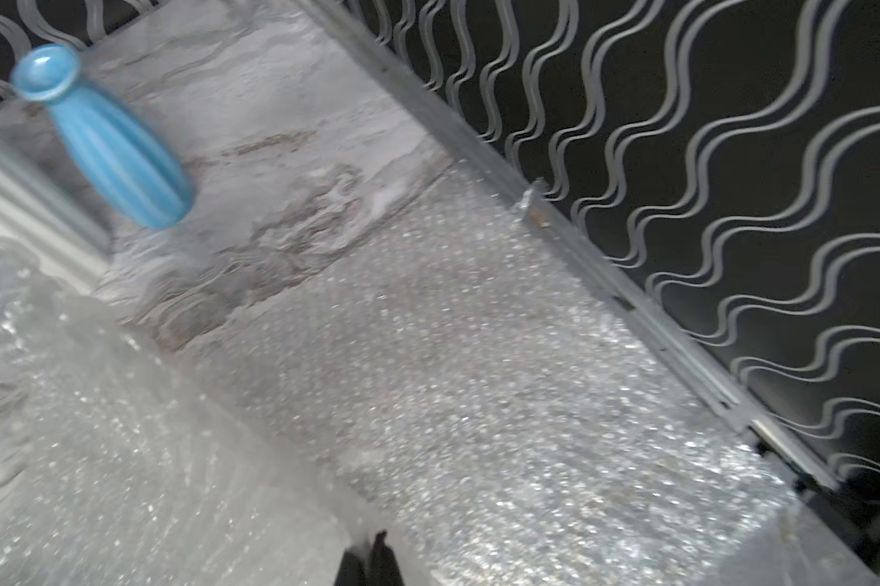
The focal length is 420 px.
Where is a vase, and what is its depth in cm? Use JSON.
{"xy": [121, 156], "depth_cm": 28.2}
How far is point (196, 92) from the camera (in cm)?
40.7
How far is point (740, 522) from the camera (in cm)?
26.6
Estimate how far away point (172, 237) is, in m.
0.359
